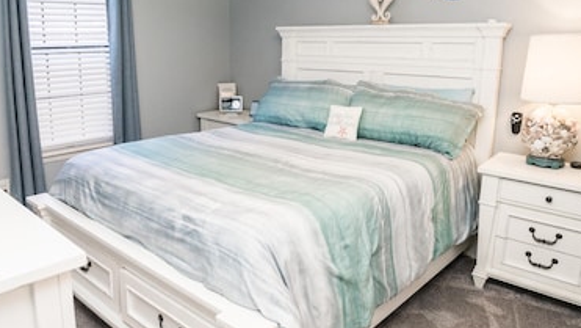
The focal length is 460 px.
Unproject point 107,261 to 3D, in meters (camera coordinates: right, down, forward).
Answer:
(-0.86, 0.46, 2.08)

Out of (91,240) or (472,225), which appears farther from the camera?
(472,225)

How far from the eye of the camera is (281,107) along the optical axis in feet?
11.2

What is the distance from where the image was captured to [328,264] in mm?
1806

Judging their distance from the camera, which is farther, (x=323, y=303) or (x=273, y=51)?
(x=273, y=51)

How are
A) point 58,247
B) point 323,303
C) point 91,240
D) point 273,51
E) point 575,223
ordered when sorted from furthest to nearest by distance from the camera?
point 273,51, point 575,223, point 91,240, point 323,303, point 58,247

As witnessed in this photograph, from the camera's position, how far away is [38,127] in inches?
124

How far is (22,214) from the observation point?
1.11 meters

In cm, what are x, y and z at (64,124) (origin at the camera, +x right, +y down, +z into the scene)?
(-182, -31, 344)

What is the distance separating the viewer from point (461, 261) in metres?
3.23

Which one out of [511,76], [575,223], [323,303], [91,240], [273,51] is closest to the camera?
[323,303]

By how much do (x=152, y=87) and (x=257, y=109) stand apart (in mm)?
1070

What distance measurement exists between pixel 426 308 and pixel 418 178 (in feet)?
2.34

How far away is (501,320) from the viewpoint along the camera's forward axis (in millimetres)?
2592

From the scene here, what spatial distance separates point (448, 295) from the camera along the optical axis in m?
2.78

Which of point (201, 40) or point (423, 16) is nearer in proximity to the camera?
point (423, 16)

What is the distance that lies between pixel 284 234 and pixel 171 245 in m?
0.48

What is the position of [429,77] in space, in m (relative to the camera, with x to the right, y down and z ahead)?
(0.92, -0.59, 3.27)

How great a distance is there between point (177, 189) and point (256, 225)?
1.68 feet

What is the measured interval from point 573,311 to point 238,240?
2001 mm

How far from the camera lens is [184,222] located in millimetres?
1824

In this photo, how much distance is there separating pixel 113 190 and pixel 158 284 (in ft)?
1.83

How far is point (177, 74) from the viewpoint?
4.13 meters
